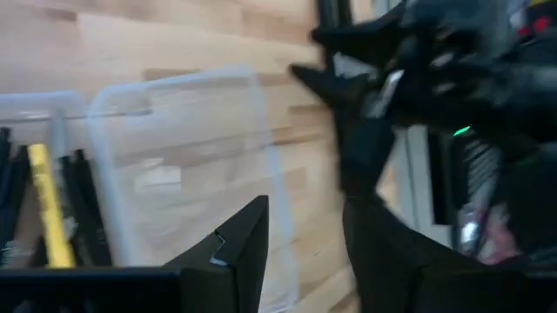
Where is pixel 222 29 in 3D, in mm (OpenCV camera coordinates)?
(-69, -153, 330)

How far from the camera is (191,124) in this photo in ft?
0.98

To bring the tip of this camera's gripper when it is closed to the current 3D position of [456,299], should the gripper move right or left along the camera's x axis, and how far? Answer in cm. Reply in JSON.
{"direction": "right", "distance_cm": 2.0}

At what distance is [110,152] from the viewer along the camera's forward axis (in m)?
0.24

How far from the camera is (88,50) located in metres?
0.24

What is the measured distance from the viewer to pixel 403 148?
1.888 feet

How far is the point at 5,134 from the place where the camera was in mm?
198

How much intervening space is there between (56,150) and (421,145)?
0.62 m

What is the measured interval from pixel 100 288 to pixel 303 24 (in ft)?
1.50

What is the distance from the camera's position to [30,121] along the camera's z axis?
0.687 ft

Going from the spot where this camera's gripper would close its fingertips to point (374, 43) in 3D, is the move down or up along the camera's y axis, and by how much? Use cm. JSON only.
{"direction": "up", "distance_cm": 11.5}

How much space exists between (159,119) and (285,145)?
172 mm

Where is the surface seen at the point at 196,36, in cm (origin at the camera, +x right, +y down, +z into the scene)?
(-9.2, -13.5, 30.6)

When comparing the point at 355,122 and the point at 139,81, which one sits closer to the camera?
the point at 355,122

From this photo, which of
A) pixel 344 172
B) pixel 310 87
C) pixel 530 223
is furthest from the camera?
pixel 310 87

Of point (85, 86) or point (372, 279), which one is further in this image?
point (85, 86)

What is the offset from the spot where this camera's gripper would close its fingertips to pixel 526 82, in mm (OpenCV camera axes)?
(141, -67, 62)

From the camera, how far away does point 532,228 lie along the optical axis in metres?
0.13

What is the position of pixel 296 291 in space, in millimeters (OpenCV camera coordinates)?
(21, 185, 392)

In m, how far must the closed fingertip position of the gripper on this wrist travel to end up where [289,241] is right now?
0.29

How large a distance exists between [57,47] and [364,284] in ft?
0.91

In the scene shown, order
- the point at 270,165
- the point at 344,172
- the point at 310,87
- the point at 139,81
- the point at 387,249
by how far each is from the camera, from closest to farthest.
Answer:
the point at 387,249, the point at 344,172, the point at 310,87, the point at 139,81, the point at 270,165

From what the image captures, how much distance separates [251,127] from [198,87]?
0.08m

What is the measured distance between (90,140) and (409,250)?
25.8cm

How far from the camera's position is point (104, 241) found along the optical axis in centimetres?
22.8

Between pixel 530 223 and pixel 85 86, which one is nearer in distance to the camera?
pixel 530 223

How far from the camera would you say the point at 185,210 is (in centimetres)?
29.1
